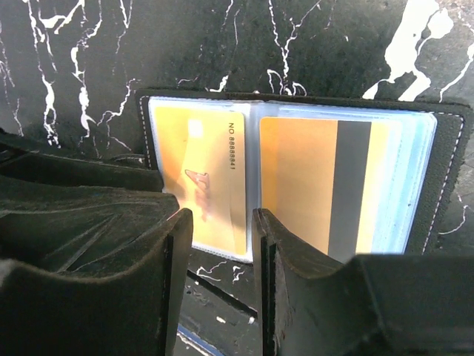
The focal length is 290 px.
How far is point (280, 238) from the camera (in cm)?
10.1
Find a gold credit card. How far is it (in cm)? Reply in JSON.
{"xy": [321, 166], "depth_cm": 13.2}
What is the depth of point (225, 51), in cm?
13.7
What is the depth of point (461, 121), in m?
0.110
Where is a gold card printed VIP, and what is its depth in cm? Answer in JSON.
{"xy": [201, 147], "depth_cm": 15.5}
